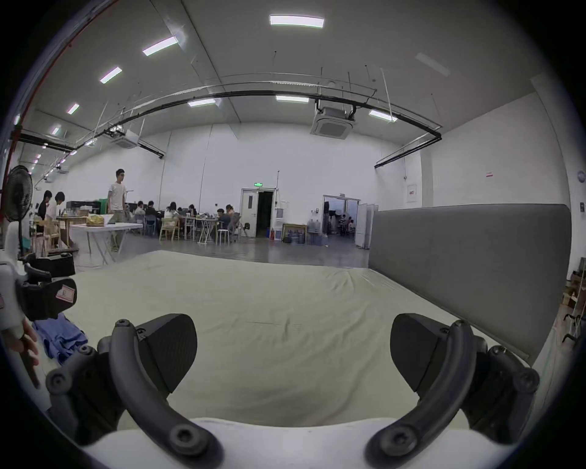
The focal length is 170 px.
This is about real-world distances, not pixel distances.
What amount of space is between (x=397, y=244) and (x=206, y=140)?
28.817 ft

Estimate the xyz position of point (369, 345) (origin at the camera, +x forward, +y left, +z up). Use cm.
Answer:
(43.0, -23.6, -34.1)

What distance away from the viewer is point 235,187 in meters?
7.148

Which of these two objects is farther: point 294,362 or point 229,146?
point 229,146

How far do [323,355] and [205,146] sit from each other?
8.923 m

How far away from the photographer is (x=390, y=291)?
870mm

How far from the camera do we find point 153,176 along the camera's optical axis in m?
6.724

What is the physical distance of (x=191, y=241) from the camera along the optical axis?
4.904 metres

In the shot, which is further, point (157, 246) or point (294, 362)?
point (157, 246)

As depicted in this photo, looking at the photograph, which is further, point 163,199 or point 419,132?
point 163,199

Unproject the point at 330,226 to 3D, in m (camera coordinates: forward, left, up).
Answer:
(8.063, -1.772, 0.398)

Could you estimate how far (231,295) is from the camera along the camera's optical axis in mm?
730

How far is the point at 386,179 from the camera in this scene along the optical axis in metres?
7.422

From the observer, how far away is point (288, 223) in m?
7.356

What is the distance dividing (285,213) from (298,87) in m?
4.934

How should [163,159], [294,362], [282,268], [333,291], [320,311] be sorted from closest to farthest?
[294,362] → [320,311] → [333,291] → [282,268] → [163,159]

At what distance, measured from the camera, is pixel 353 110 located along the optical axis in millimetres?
3204

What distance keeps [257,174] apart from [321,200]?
9.872ft

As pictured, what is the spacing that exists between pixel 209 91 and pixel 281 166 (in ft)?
14.080

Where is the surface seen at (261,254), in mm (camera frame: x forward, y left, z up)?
(4332, 787, -489)

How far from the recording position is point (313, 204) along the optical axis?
24.228ft

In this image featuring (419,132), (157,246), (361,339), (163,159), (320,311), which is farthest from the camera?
(163,159)

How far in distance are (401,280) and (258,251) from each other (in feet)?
13.325
